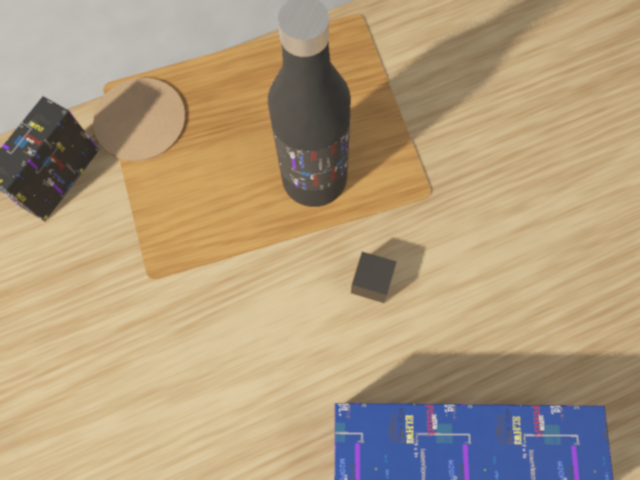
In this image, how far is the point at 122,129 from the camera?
2.052 ft

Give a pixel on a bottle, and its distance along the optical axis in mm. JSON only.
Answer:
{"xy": [309, 108], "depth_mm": 450}

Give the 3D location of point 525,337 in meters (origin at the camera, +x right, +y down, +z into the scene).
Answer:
(0.173, 0.082, 0.564)

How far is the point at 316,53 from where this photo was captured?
403 mm

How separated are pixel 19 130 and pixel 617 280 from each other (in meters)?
0.52

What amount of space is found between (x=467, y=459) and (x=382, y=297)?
0.15m

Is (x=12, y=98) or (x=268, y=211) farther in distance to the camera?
(x=12, y=98)

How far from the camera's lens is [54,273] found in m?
0.59

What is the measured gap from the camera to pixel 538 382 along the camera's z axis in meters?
0.55

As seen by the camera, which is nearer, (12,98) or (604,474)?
(604,474)

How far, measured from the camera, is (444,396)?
1.804 ft

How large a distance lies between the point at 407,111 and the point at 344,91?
180 mm

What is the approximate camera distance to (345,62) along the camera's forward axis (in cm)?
64.8

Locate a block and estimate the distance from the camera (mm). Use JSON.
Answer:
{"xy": [373, 277], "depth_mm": 551}

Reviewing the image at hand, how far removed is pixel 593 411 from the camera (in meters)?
0.48

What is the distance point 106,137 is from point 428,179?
30.1 cm

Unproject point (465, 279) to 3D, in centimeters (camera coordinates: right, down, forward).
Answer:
(12.6, 3.4, 58.0)

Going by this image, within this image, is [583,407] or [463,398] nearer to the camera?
[583,407]

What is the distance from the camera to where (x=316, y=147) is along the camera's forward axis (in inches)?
19.19
